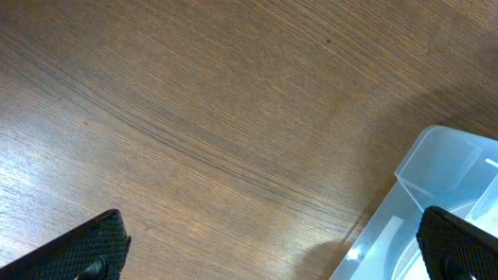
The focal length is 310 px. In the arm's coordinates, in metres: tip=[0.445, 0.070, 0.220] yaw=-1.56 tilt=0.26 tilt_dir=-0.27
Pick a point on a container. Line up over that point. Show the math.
Container: at (461, 172)
Going straight down, the gripper lands at: (259, 104)
Offset right in the picture ≈ 0.164 m
Offset up in the picture ≈ -0.041 m
Picture right, in the arm's axes = (cos(yaw), sin(yaw)) = (cos(-1.56), sin(-1.56)) = (0.011, -1.000)
Picture up, in the arm's axes = (-sin(yaw), cos(yaw)) = (1.000, 0.011)
Move = offset right × picture right + offset up × picture up = 0.164 × (0.011, -1.000) + (-0.041) × (1.000, 0.011) = (-0.039, -0.164) m
New position = tip + move = (0.445, 0.070) + (-0.039, -0.164) = (0.406, -0.094) m
Length of the move = √((-0.039)² + (-0.164)²) = 0.169 m
Lined up already (within 0.02 m)? 0.169 ≥ 0.02, so no
